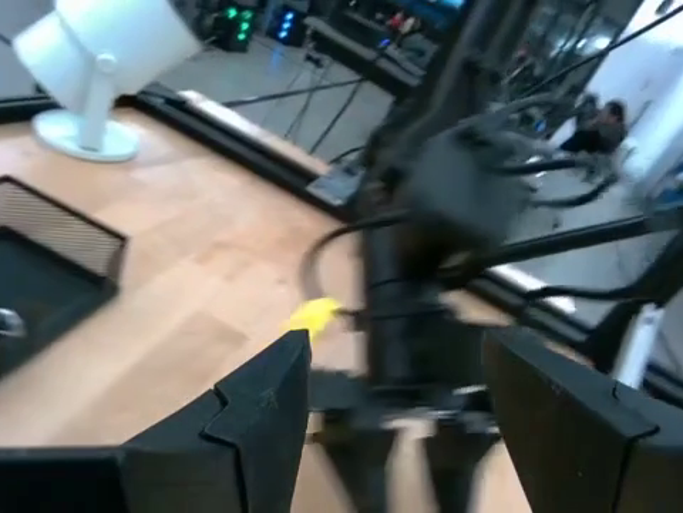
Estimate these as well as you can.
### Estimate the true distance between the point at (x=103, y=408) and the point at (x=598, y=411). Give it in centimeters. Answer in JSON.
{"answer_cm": 28.7}

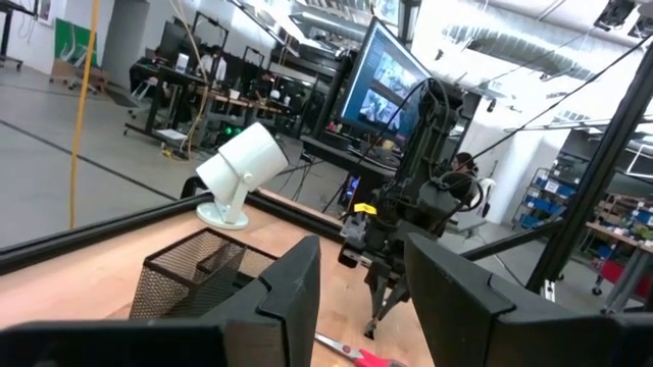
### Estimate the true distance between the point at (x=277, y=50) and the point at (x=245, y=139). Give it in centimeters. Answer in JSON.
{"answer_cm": 454.1}

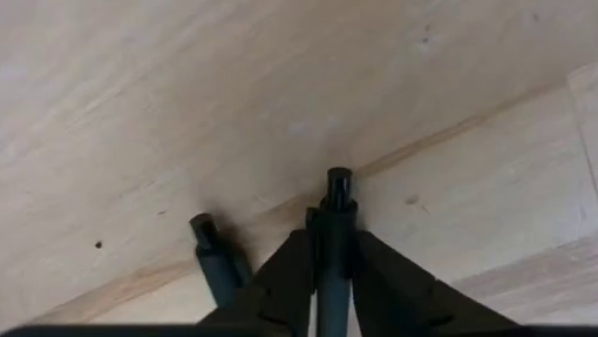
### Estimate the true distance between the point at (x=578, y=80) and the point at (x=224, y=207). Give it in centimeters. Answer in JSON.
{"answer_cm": 8.6}

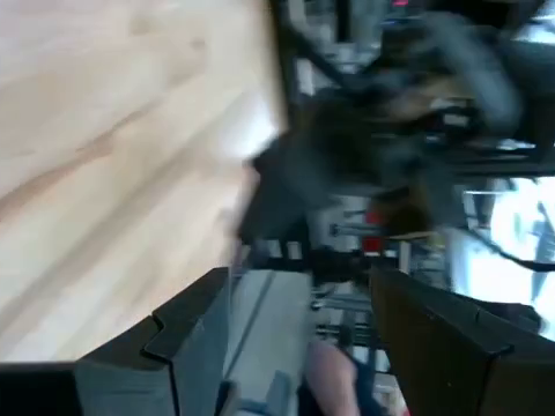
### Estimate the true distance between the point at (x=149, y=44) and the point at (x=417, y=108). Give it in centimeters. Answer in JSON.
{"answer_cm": 21.1}

